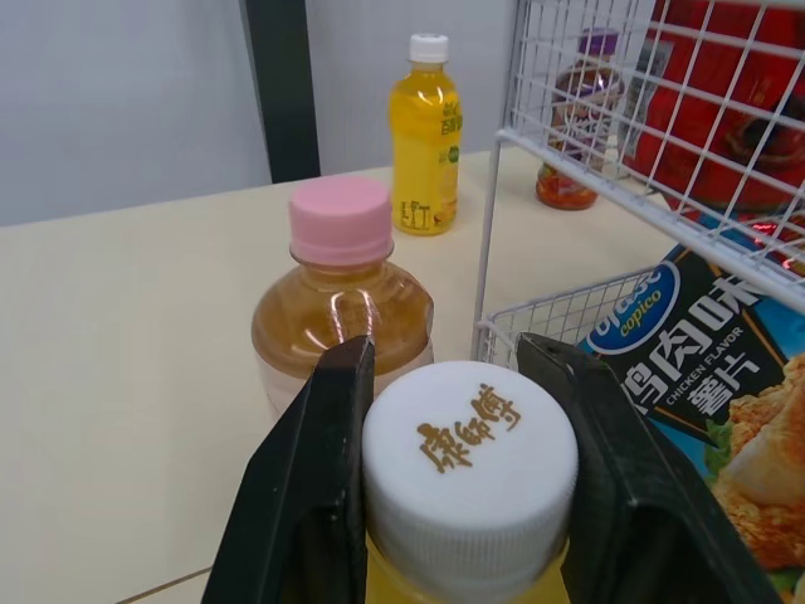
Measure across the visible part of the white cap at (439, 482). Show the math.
True size ≈ 2.8 cm
Opposite edges: (366, 482), (575, 482)
Size in pixels = 575 − 366 = 209 px
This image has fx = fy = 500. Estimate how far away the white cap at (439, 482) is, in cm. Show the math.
Distance from the camera = focal length × true size / size in pixels = 500 × 2.8 / 209 = 6.7 cm
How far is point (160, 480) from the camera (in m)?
0.239
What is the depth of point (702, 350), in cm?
18.9
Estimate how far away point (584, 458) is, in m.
0.067
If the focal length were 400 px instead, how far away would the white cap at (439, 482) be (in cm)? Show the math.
Distance from the camera = focal length × true size / size in pixels = 400 × 2.8 / 209 = 5.4 cm
